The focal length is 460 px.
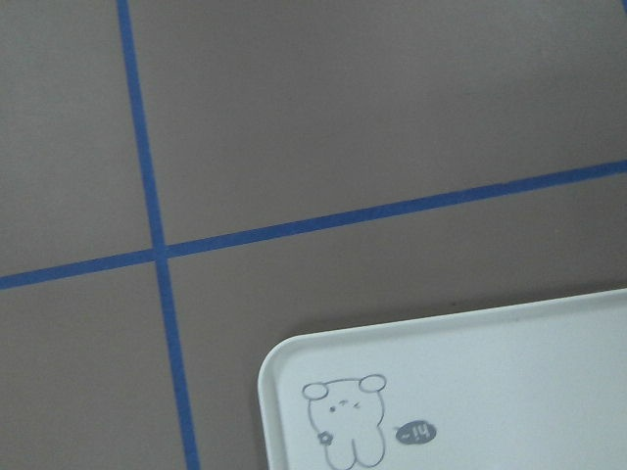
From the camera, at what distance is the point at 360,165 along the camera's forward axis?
349mm

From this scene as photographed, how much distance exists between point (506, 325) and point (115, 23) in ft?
1.276

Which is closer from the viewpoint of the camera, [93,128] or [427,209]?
[427,209]

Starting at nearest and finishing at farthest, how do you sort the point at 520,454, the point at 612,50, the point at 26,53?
the point at 520,454, the point at 612,50, the point at 26,53

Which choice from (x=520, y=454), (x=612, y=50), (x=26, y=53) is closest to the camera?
(x=520, y=454)

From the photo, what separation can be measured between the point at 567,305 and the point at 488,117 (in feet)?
0.493

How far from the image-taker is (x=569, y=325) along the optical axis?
0.321 meters

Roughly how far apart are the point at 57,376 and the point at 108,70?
0.796 feet

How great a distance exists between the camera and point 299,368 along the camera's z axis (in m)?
0.327

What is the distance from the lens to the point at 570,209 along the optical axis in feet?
1.106

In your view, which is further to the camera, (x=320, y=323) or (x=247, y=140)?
(x=247, y=140)

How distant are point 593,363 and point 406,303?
135mm

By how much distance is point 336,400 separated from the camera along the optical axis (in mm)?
323

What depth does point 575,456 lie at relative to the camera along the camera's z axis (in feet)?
1.018

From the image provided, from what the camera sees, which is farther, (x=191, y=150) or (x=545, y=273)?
(x=191, y=150)

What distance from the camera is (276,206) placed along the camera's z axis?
0.348m

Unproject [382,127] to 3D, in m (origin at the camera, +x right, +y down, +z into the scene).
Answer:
(0.053, -0.085, 0.353)

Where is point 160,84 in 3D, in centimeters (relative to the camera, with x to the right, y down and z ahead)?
(-12.4, -12.3, 36.7)

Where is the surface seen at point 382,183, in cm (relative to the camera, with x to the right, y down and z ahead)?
(5.2, -4.1, 34.7)

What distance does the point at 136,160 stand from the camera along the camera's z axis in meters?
0.358

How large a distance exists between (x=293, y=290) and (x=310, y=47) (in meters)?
0.194

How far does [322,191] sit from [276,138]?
5.6 centimetres

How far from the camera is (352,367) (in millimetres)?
326
